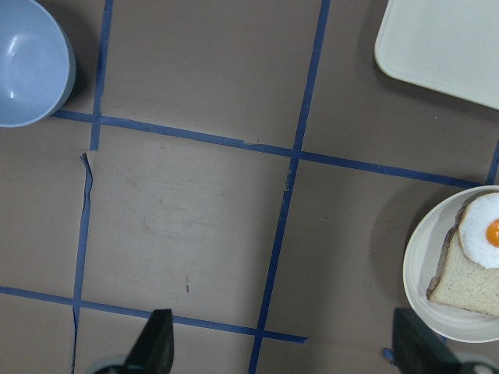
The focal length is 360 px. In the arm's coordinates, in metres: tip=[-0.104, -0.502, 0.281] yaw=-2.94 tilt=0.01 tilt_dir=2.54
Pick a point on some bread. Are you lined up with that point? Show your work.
Bread: pixel (463, 284)
Spot straight below the gripper: (261, 206)
Gap right in the picture ≈ 0.248 m
Gap up in the picture ≈ -0.101 m
Picture right, in the arm's axes = (cos(yaw), sin(yaw)) = (cos(-2.94), sin(-2.94)) = (-0.980, -0.200)
Picture up, in the arm's axes = (-sin(yaw), cos(yaw)) = (0.200, -0.980)
Move = gap right * picture right + gap up * picture up = 0.248 * (-0.980, -0.200) + (-0.101) * (0.200, -0.980) = (-0.263, 0.049) m
Goal = tip + move = (-0.104, -0.502) + (-0.263, 0.049) = (-0.367, -0.453) m
Length of the move = sqrt((-0.263)^2 + 0.049^2) = 0.268 m
Lined up (within 0.02 m)? 0.268 >= 0.02, so no
